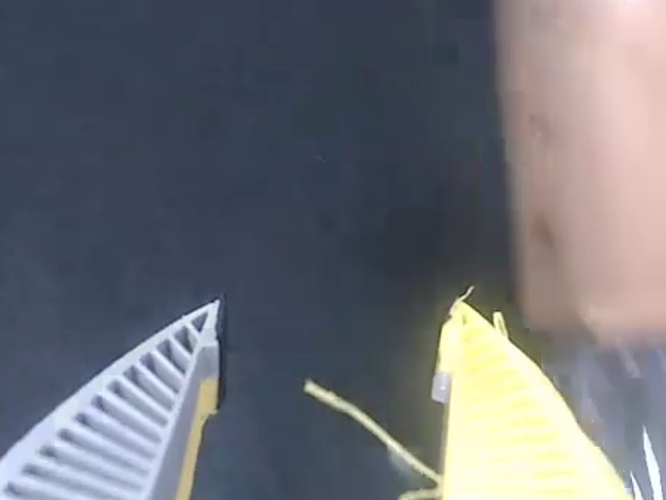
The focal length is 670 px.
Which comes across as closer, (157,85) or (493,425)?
(493,425)

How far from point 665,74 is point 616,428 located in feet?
0.349

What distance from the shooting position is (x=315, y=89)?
0.700 feet

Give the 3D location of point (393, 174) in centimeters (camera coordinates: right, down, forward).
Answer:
(1.9, -2.3, 20.9)

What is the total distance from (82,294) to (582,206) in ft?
0.511

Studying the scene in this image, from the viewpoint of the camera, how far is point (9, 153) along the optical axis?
0.708 feet

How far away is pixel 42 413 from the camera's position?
207 millimetres

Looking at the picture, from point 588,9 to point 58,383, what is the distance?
0.202 meters

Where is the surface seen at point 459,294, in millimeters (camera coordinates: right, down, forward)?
(38, 13, 205)

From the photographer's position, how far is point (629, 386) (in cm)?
20.0

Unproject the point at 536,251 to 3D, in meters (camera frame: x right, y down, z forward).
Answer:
(0.060, 0.000, 0.205)

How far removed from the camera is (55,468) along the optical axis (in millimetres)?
88

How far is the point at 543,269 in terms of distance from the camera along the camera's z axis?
0.204 m

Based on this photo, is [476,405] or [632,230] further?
[632,230]

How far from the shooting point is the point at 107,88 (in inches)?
8.52

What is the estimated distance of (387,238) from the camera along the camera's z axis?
207 millimetres

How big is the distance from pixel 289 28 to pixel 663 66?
0.116 meters

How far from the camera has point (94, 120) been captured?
21.6 cm

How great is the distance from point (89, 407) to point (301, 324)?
0.110 meters

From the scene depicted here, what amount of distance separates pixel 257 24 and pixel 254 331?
0.099 meters
